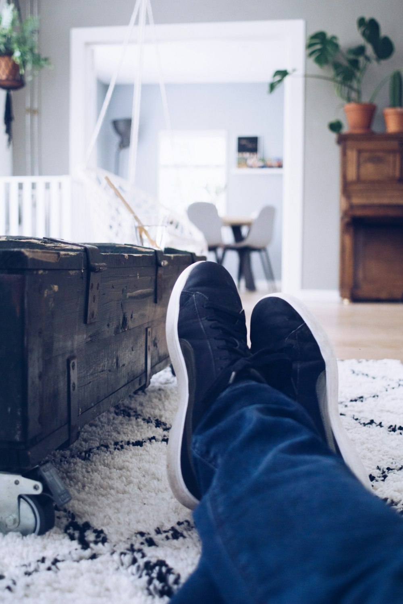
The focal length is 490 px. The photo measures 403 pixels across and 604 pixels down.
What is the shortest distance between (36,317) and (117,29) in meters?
3.79

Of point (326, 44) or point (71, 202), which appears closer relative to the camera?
point (71, 202)

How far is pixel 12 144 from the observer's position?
3.85 m

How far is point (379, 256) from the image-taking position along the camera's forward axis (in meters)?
3.66

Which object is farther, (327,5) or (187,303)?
(327,5)

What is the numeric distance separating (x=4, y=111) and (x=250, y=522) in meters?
4.02

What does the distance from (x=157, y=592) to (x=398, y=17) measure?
4.17m

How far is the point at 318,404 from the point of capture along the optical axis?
65 cm

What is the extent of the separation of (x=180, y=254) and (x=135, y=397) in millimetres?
387

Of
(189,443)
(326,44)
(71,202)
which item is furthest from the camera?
(326,44)

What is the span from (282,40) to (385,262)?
184cm

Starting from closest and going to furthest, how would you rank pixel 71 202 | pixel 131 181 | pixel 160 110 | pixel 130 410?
pixel 130 410 → pixel 131 181 → pixel 71 202 → pixel 160 110

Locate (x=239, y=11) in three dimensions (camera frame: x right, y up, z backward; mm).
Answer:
(279, 2132, -3621)

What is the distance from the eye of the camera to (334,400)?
2.10 feet

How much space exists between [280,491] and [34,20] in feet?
11.8

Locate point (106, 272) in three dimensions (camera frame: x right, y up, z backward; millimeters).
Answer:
(-139, 43, -719)

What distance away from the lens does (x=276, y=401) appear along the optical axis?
0.51 m

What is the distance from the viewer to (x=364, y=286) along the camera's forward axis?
366 cm

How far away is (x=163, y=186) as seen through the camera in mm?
6379

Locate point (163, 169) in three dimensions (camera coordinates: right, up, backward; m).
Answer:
(-0.49, 1.70, -6.37)

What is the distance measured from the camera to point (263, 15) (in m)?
3.62

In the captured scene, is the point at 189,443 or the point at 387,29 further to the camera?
the point at 387,29

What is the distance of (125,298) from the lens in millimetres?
827
